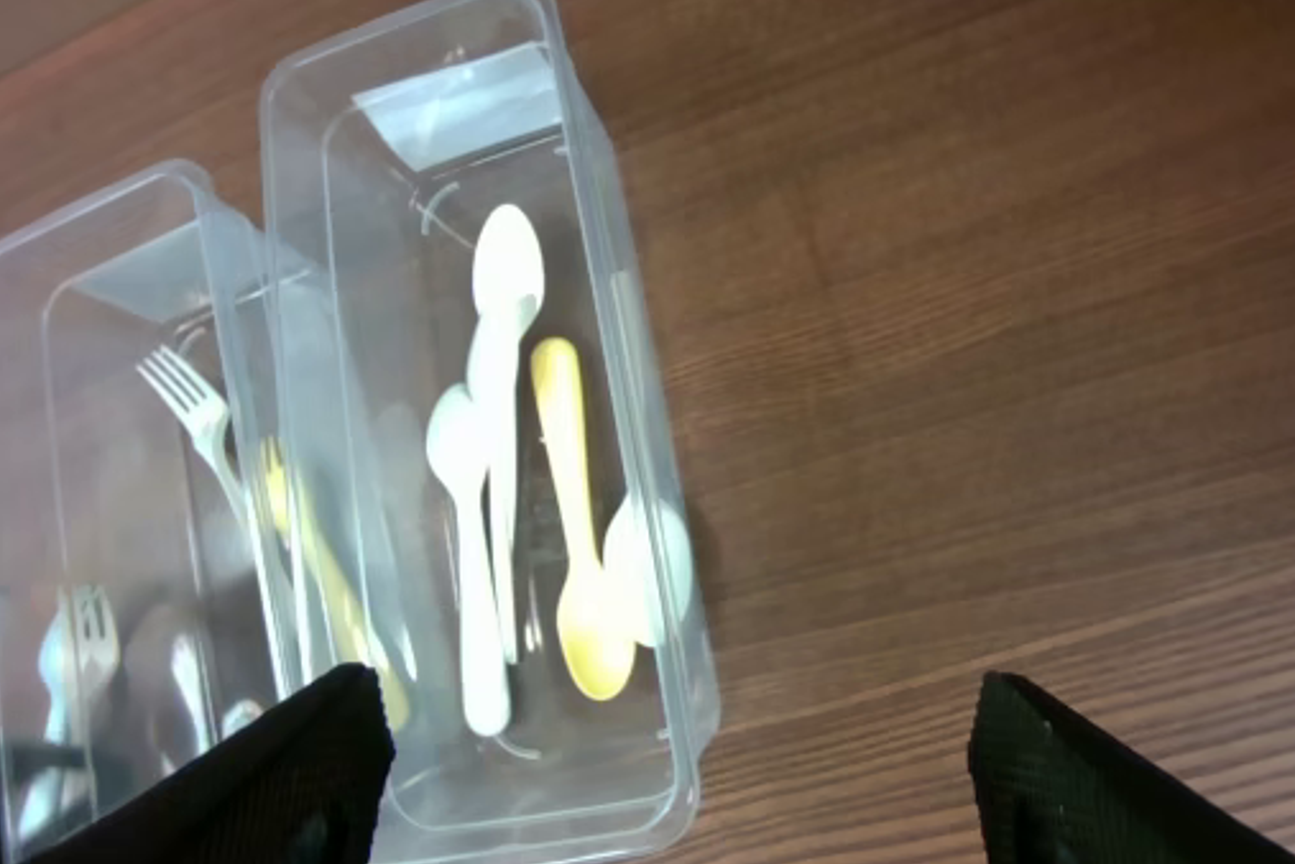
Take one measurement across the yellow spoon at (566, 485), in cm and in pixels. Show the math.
Physical size ≈ 15.9 cm
Edges: (538, 346), (609, 700)
Size in pixels = √((609 − 538)² + (700 − 346)²) = 361 px
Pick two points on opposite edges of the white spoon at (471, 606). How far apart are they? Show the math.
Physical size ≈ 15.7 cm
Edges: (451, 390), (483, 734)
Size in pixels = √((483 − 451)² + (734 − 390)²) = 345 px
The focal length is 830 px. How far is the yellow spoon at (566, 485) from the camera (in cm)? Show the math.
Distance = focal length × physical size / size in pixels = 830 × 15.9 / 361 = 36.6 cm
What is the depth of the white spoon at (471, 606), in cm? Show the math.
Distance = focal length × physical size / size in pixels = 830 × 15.7 / 345 = 37.8 cm
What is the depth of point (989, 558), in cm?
33.1
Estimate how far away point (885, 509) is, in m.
0.346
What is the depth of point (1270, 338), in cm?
32.2
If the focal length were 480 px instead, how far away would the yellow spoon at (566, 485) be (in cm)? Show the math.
Distance = focal length × physical size / size in pixels = 480 × 15.9 / 361 = 21.1 cm
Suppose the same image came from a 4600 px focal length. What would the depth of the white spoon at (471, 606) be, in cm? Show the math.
Distance = focal length × physical size / size in pixels = 4600 × 15.7 / 345 = 209.3 cm
